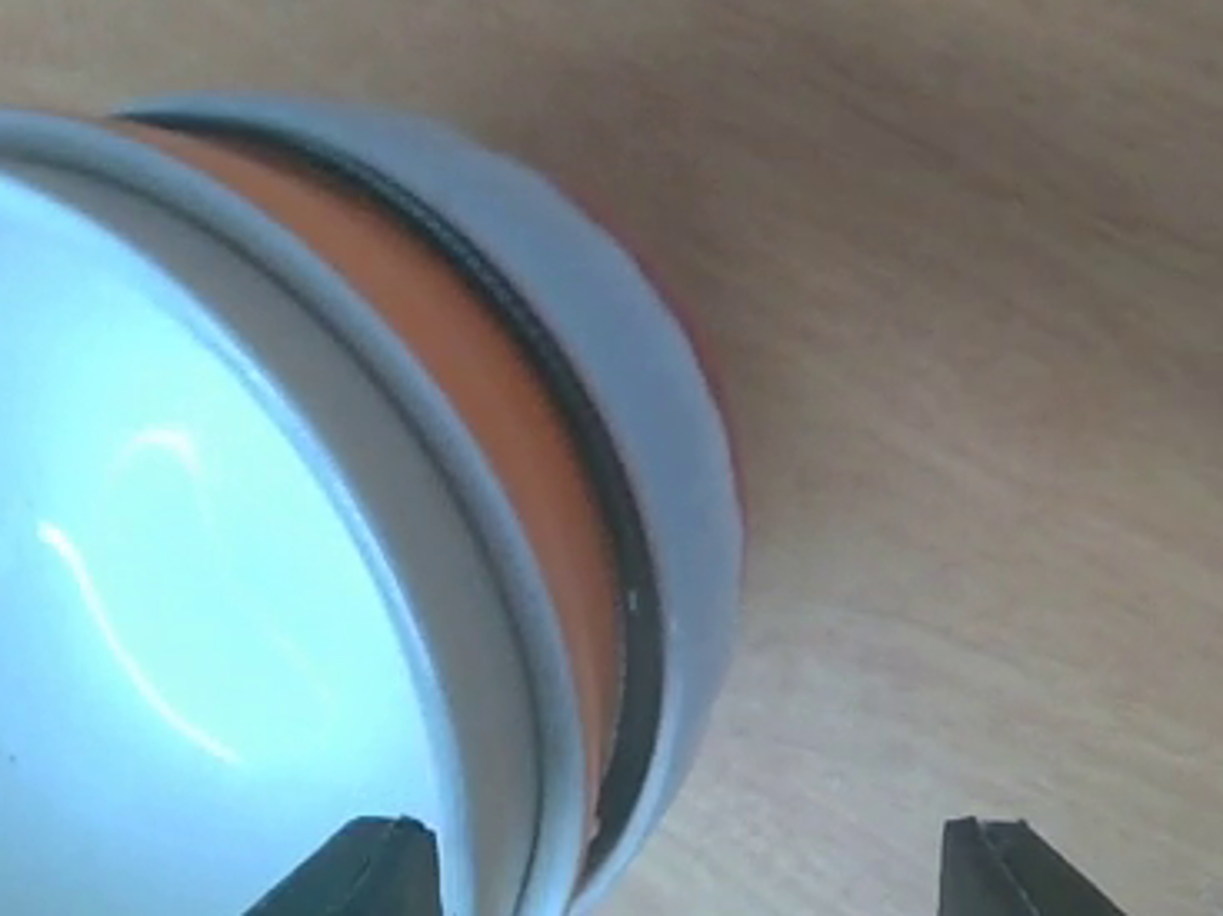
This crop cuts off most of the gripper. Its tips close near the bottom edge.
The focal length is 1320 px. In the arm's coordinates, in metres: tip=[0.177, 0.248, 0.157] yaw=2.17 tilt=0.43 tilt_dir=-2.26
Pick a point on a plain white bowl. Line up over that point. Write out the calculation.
Plain white bowl: at (61, 587)
Where the gripper would land: (800, 580)
Offset right in the image ~ -0.098 m
Offset up in the image ~ 0.009 m
Image right, in the arm's axes = (cos(yaw), sin(yaw)) = (cos(2.17), sin(2.17)) = (-0.564, 0.826)
Image up, in the arm's axes = (-sin(yaw), cos(yaw)) = (-0.826, -0.564)
Move = offset right * image right + offset up * image up = -0.098 * (-0.564, 0.826) + 0.009 * (-0.826, -0.564) = (0.048, -0.086) m
New position = tip + move = (0.177, 0.248) + (0.048, -0.086) = (0.225, 0.162) m
Length of the move = sqrt(0.048**2 + (-0.086)**2) = 0.098 m
Lined up before the move (within 0.02 m)? 0.098 >= 0.02, so no
